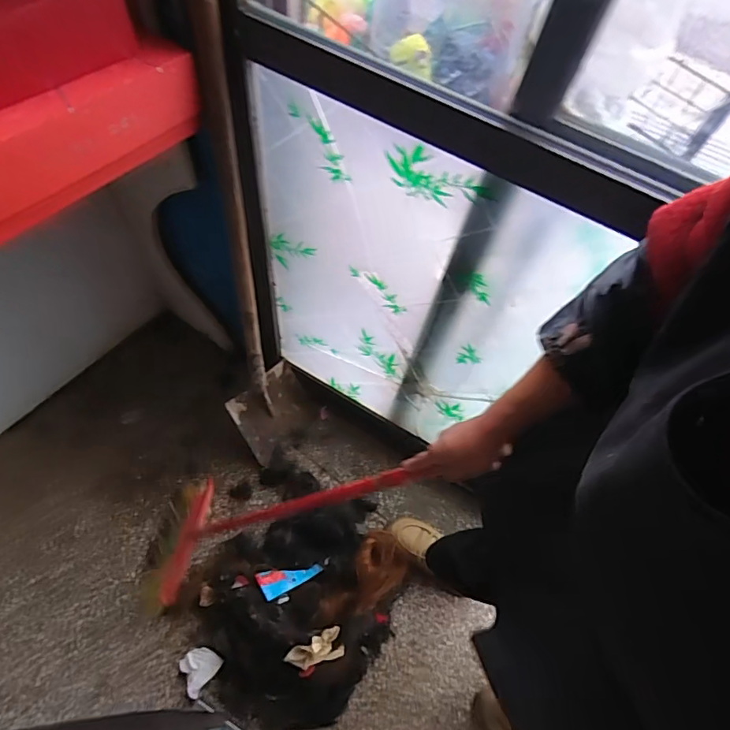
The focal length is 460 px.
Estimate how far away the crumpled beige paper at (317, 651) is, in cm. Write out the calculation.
Edges: (284, 658), (338, 636)
Real size ≈ 11.8 cm
Size in the image = √((338 - 284)² + (658 - 636)²) = 58 px
Distance = focal length · real size / size in the image = 460 · 11.8 / 58 = 93.6 cm
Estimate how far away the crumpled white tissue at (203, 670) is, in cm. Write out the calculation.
Edges: (219, 655), (188, 697)
Real size ≈ 10.7 cm
Size in the image = √((219 - 188)² + (697 - 655)²) = 52 px
Distance = focal length · real size / size in the image = 460 · 10.7 / 52 = 94.7 cm
